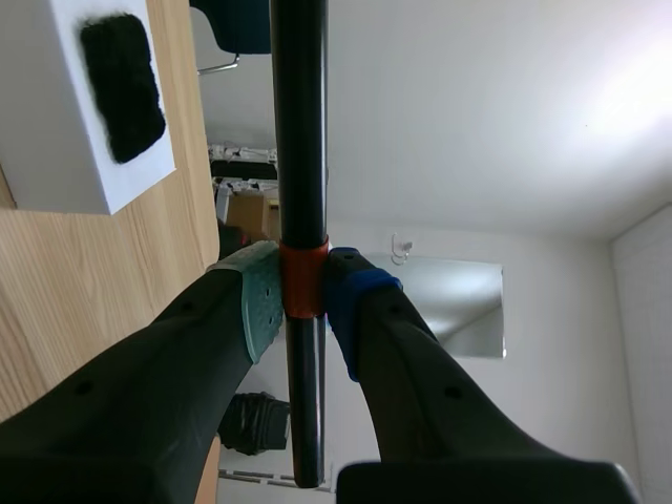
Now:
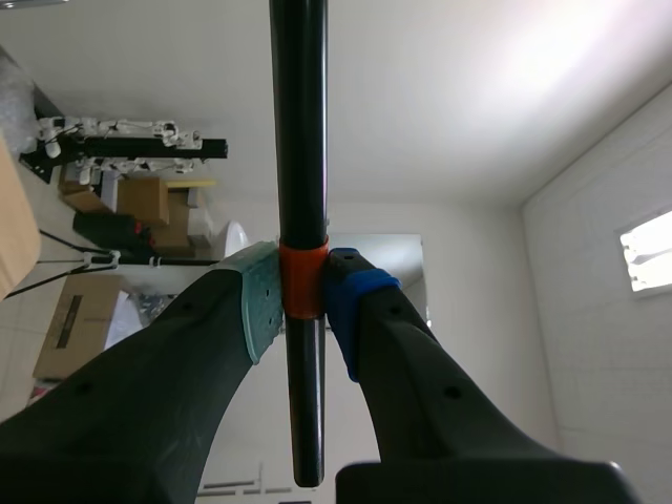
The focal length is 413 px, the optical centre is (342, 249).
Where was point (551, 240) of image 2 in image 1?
[643, 280]
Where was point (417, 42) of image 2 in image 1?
[510, 86]
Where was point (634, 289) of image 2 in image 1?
out of view
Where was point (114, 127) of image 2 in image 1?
[237, 153]
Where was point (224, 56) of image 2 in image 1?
[335, 97]
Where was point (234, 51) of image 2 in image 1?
[344, 93]
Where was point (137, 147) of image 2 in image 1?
[250, 170]
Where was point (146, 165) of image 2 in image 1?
[257, 185]
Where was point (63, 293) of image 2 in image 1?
hidden
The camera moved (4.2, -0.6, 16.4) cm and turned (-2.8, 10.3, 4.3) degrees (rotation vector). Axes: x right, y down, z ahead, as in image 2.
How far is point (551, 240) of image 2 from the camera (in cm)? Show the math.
Match in image 1: (643, 280)
Lens distortion: small
With the camera's turn undone = (643, 280) rotated by (2.8, -10.3, -4.3) degrees = (542, 240)
Shift in x = 542 − 551 = -9 px, too small to triangulate
Depth ≈ 236.8 cm
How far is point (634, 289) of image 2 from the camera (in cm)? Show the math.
Match in image 1: out of view, so can't triangulate
Depth ≈ 169.6 cm
